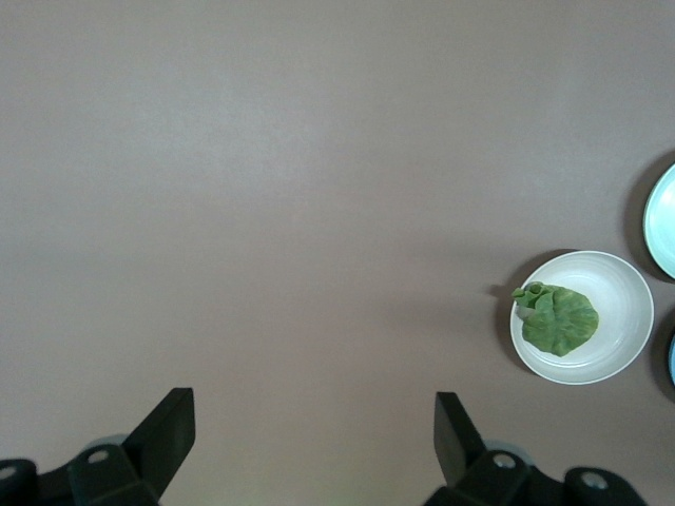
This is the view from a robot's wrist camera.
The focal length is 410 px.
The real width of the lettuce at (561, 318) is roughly 4 inches.
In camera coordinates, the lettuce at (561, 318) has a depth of 23 inches.
